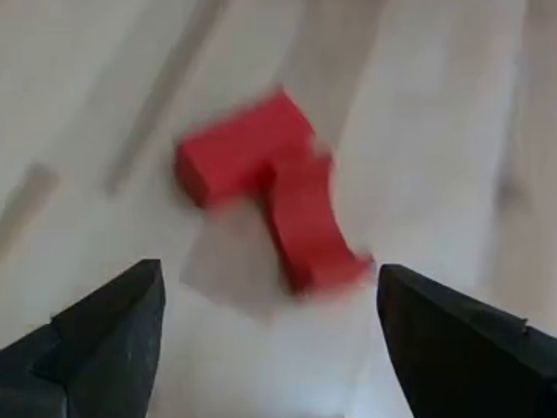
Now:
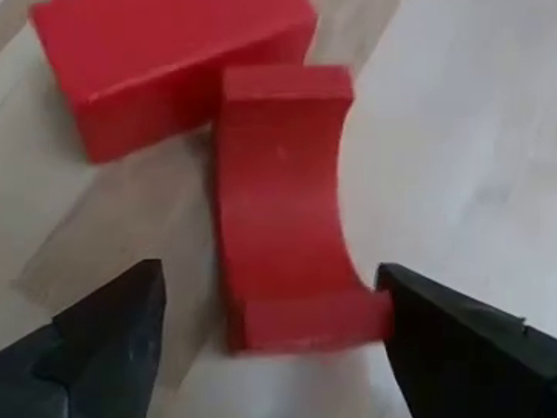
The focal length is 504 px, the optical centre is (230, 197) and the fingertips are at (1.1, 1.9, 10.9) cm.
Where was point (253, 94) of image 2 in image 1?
[285, 168]
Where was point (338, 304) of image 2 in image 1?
[350, 264]
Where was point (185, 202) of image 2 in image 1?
[257, 230]
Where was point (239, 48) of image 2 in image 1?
[277, 148]
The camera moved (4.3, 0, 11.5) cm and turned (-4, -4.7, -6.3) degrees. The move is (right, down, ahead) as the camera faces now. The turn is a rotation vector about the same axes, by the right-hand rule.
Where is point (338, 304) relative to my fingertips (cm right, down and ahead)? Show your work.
In image 1: (350, 264)
Lens distortion: small
Without the rotation = (350, 264) rotated by (4, 4.7, 6.3) degrees = (387, 245)
Disparity in y = 245 - 304 = -59 px
Pixels from centre = 245 - 197 = 48 px
Depth = (focal length * move down - pixels from centre * move ahead) / disparity = (504 * 0 - 48 * 11.5) / (-59) = (0 - 552) / (-59) = -552 / (-59) = 9.4 cm
Right of the camera = (x - centre x) * depth / focal length = (338 - 230) * 9.4 / 504 = 2.0 cm
Down from the camera = (y - centre y) * depth / focal length = (304 - 197) * 9.4 / 504 = 2.0 cm
Offset = (right, down, depth) - fingertips = (2.0, 2.0, 9.4) - (1.1, 1.9, 10.9) = (0.9, 0.1, -1.5) cm
Between the fingers? yes
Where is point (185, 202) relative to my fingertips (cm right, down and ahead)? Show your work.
In image 1: (257, 230)
Lens distortion: small
Without the rotation = (257, 230) rotated by (4, 4.7, 6.3) degrees = (297, 200)
Disparity in x = 297 - 185 = 112 px
Pixels from centre = 297 - 230 = 67 px
Depth = (focal length * move right - pixels from centre * move ahead) / disparity = (504 * 4.3 - 67 * 11.5) / 112 = (2167.2 - 770.5) / 112 = 1396.7 / 112 = 12.5 cm
Right of the camera = (x - centre x) * depth / focal length = (185 - 230) * 12.5 / 504 = -1.1 cm
Down from the camera = (y - centre y) * depth / focal length = (202 - 197) * 12.5 / 504 = 0.1 cm
Offset = (right, down, depth) - fingertips = (-1.1, 0.1, 12.5) - (1.1, 1.9, 10.9) = (-2.2, -1.8, 1.6) cm
Between the fingers? no
